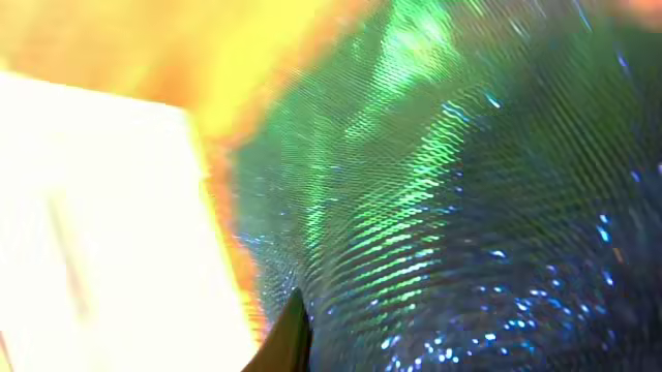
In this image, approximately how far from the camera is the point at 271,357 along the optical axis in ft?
0.190

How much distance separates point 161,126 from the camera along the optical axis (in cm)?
28.9

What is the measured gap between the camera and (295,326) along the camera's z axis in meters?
0.069

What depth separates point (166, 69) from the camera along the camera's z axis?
28.4 cm

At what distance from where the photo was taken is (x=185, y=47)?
0.875ft

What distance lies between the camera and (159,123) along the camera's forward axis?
11.40 inches

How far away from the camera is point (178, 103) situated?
28.2 cm
